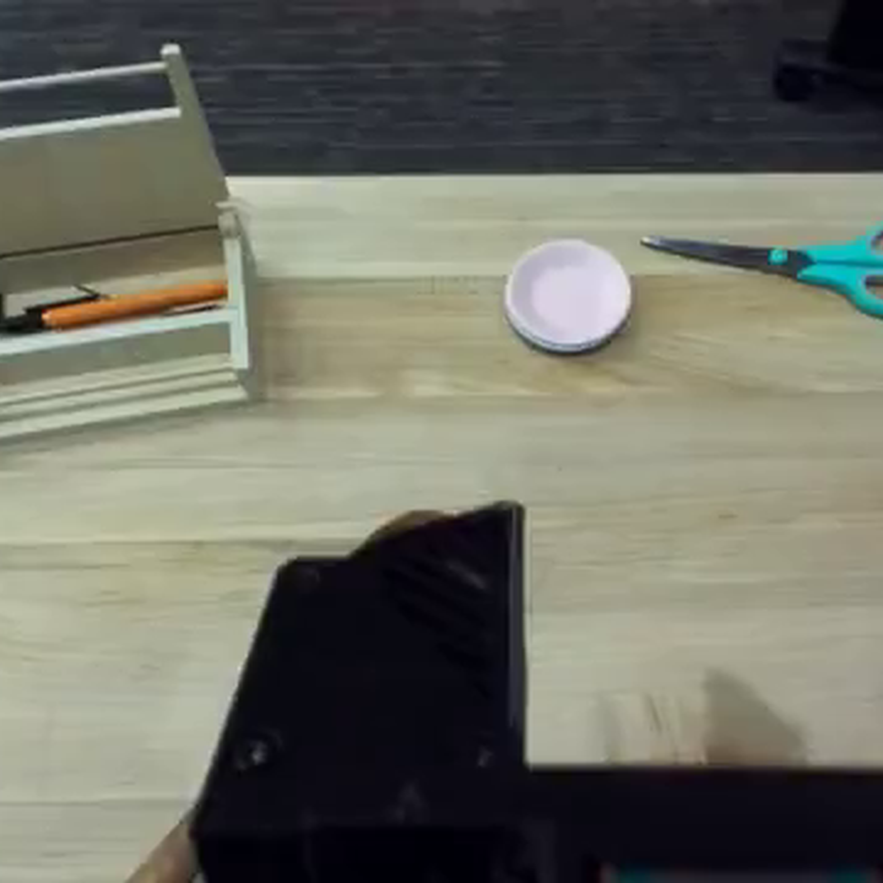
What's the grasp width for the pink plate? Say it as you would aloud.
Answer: eight centimetres
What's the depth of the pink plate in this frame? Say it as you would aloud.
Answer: fifty-nine centimetres
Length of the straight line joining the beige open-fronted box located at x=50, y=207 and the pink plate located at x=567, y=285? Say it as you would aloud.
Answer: thirty-two centimetres
